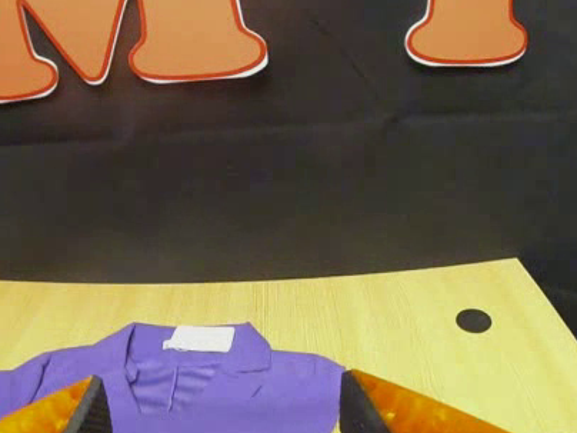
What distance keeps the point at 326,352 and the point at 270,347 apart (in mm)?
75

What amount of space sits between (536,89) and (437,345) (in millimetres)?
398

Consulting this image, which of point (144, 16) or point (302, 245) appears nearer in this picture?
point (144, 16)

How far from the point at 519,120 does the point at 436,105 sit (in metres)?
0.129

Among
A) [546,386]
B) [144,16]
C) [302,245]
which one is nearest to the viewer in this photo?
[144,16]

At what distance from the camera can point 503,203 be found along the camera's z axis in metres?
0.646

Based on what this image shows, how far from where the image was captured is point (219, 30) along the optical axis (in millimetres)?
442

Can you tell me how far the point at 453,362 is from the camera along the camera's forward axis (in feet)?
1.811

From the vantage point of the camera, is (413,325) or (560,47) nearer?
(560,47)

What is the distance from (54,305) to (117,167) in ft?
1.028

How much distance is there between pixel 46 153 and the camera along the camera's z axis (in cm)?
53.8

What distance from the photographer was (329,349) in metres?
0.595

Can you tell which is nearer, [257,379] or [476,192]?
[257,379]

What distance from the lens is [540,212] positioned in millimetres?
659

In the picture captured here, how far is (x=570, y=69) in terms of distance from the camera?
0.487 meters

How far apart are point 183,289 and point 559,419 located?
60.4 cm

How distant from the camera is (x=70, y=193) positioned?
588mm

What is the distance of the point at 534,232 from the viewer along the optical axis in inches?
27.21

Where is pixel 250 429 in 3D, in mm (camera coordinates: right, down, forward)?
(-32, 271, 466)

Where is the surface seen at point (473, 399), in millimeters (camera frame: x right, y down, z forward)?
(234, 250, 489)

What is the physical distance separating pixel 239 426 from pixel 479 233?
47.6 centimetres

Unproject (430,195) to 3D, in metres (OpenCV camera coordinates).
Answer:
(0.202, -0.032, 0.627)

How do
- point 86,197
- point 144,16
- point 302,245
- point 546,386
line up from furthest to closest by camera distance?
point 302,245, point 86,197, point 546,386, point 144,16
